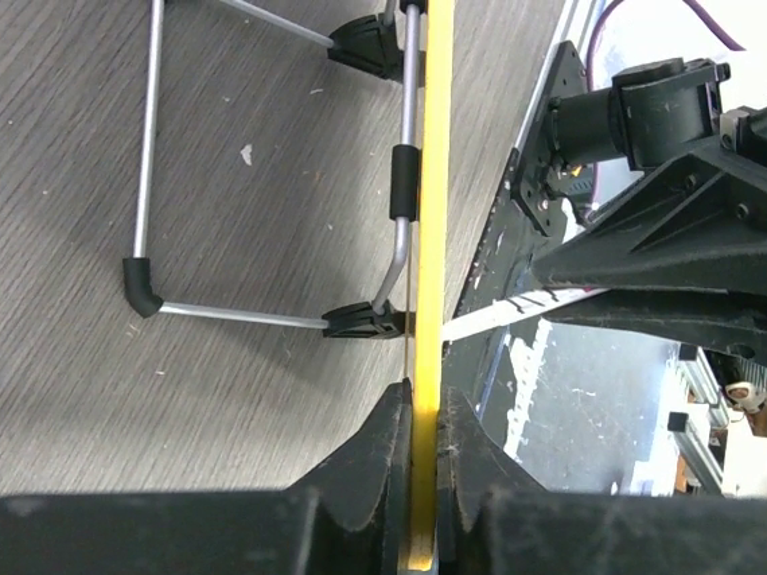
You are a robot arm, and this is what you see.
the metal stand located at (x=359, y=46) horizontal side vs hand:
Left.
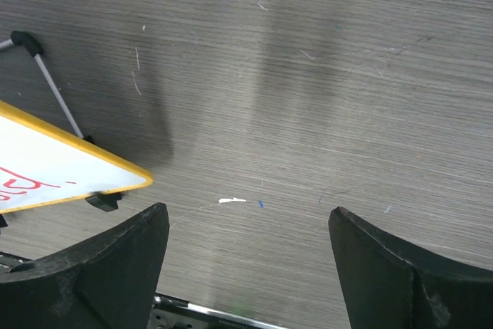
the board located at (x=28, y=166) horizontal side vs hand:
Left.
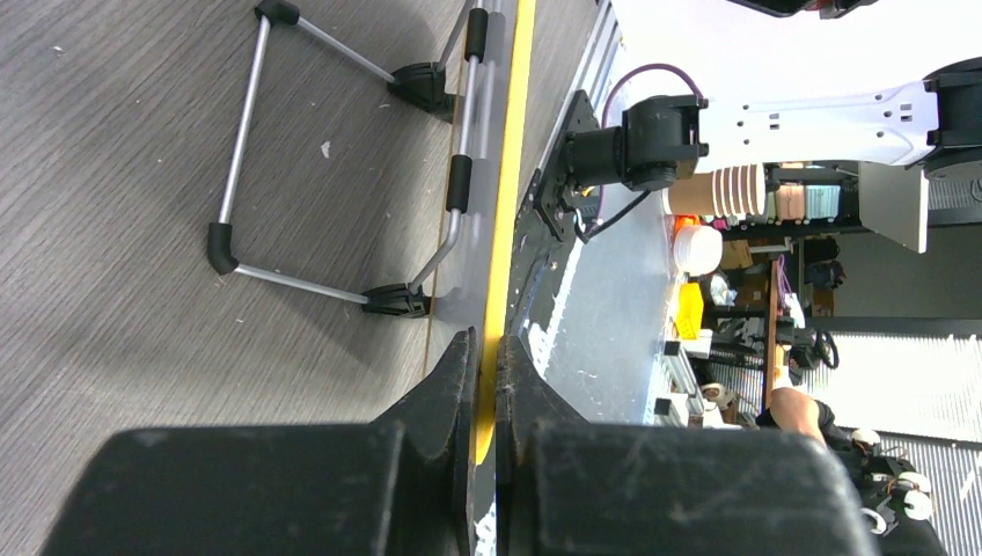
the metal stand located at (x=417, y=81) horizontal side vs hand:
Left.
